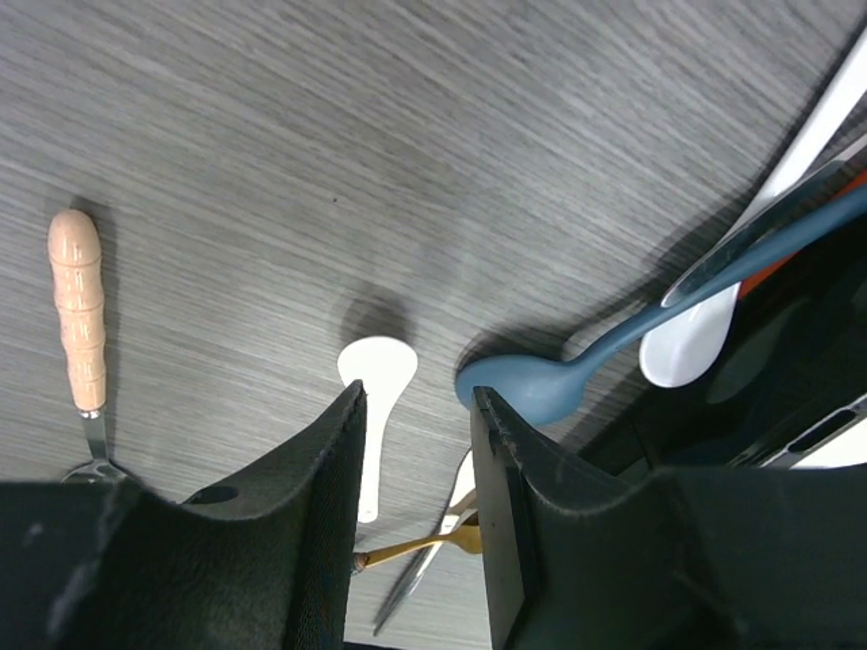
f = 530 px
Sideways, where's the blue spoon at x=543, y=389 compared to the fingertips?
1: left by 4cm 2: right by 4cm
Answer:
2: right by 4cm
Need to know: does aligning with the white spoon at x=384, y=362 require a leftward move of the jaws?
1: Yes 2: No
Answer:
1: Yes
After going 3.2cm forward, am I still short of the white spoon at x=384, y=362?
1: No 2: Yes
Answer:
1: No
